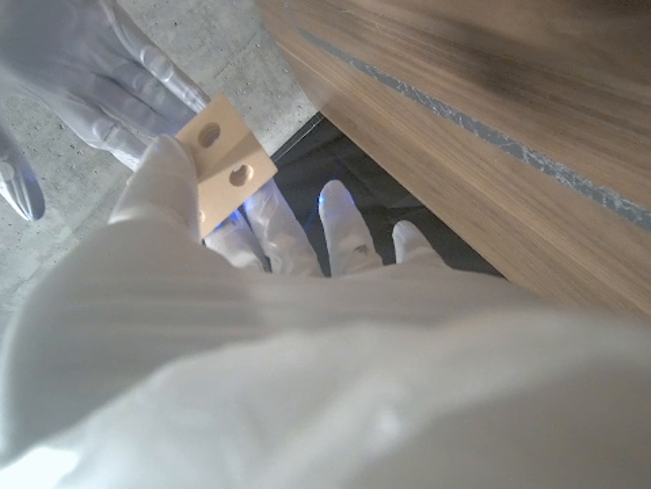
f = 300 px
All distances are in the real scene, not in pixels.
The segment joining the spot at pixel (228,148) and the spot at pixel (132,110) has a length of eighteen centimetres.
The z-distance from the camera to the spot at pixel (644,265) is twenty-two centimetres.
Of the two, the spot at pixel (132,110) and the spot at pixel (335,34), the farther is the spot at pixel (335,34).
From the viewpoint of this photo, the spot at pixel (201,55) is sixty-six centimetres away.
